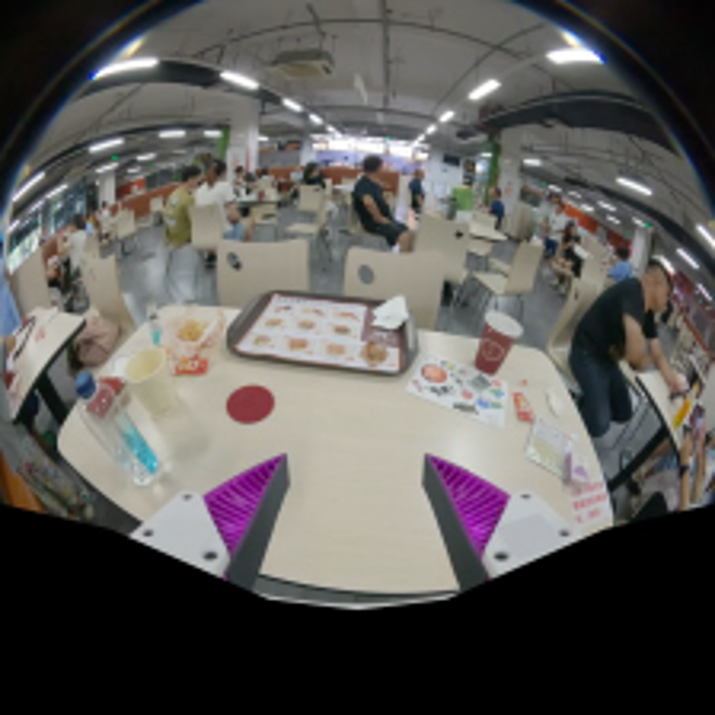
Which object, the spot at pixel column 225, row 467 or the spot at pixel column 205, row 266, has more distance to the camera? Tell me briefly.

I'd go with the spot at pixel column 205, row 266.

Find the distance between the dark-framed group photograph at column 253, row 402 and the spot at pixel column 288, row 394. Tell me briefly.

I don't see the dark-framed group photograph anywhere in the frame.

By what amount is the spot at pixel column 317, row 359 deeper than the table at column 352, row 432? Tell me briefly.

Depth difference is 124 mm.

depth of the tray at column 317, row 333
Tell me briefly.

Depth: 638 mm.

